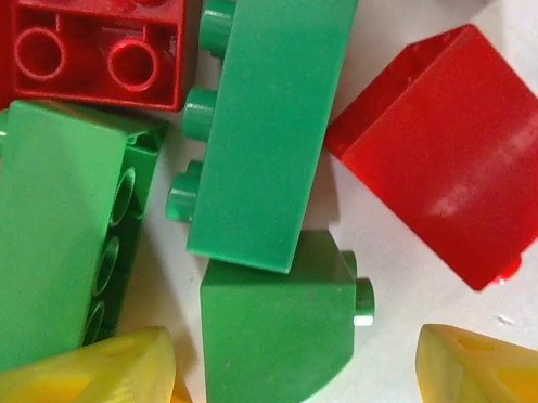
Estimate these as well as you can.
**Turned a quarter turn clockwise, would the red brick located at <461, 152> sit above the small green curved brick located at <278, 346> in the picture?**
No.

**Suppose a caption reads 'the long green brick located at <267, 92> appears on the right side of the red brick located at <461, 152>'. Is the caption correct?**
No.

